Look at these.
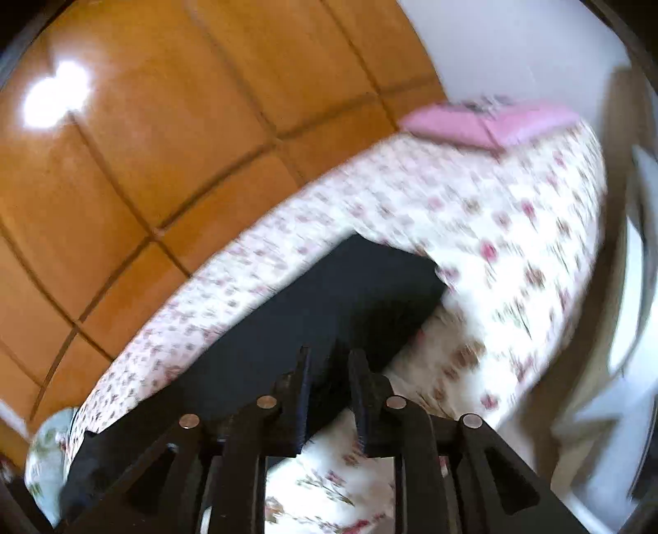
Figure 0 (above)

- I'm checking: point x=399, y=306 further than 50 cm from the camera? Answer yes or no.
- no
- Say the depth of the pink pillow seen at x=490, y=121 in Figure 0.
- 32.7 cm
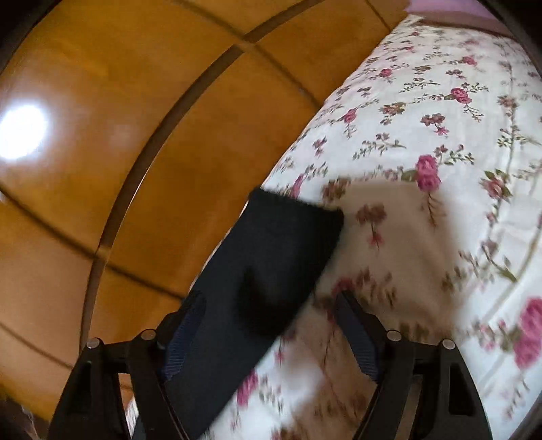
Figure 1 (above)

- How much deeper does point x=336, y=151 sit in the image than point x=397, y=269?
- 8.4 cm
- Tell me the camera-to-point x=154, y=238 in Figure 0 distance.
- 51.3 cm
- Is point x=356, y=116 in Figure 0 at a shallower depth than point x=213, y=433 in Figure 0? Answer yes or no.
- no
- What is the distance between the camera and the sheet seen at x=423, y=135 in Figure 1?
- 11.1 cm
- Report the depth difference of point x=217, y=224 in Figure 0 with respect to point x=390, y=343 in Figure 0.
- 39.8 cm
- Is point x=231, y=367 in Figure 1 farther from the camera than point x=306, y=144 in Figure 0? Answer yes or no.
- no
